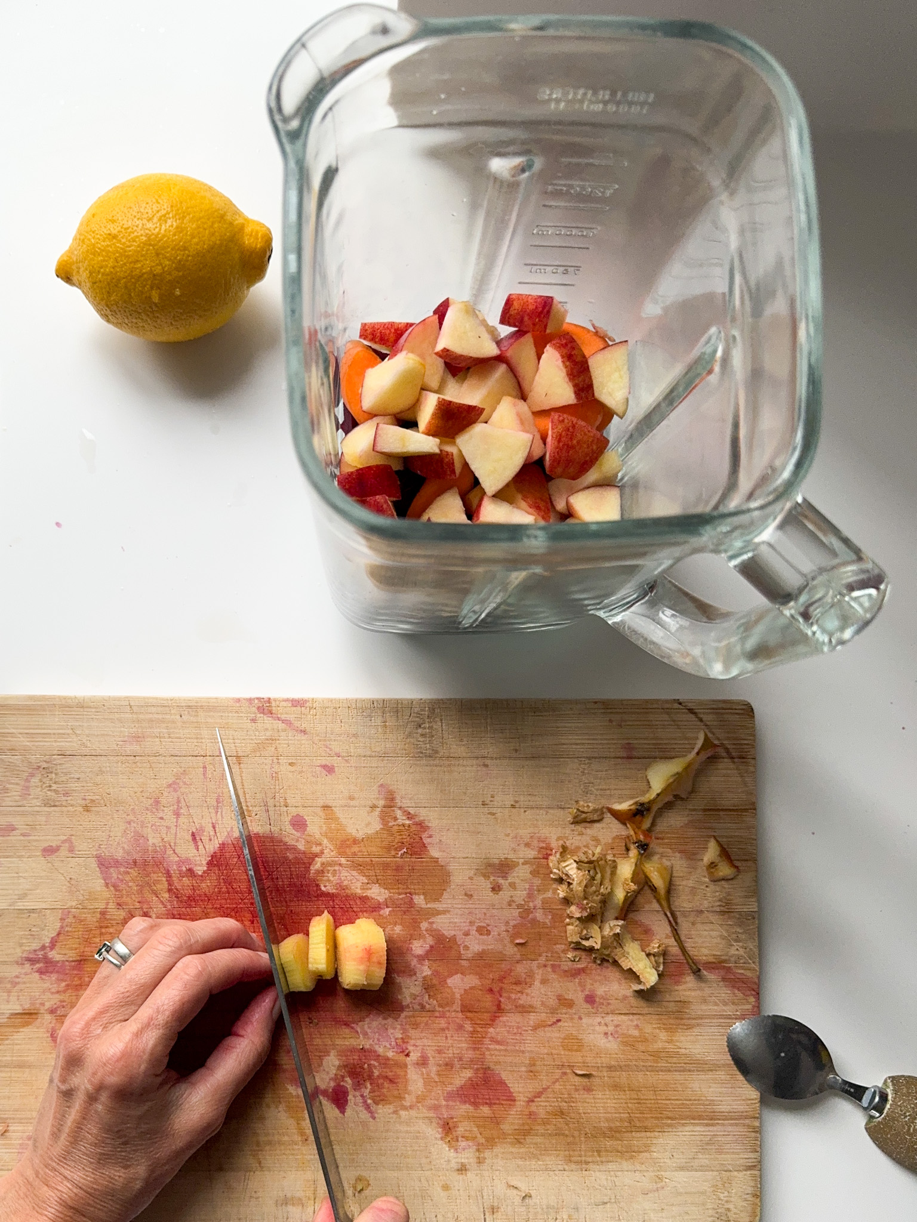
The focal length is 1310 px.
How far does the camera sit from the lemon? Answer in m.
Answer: 0.508 m
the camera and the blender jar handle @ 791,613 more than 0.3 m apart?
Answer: yes
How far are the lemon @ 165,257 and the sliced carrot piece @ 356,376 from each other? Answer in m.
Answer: 0.092 m
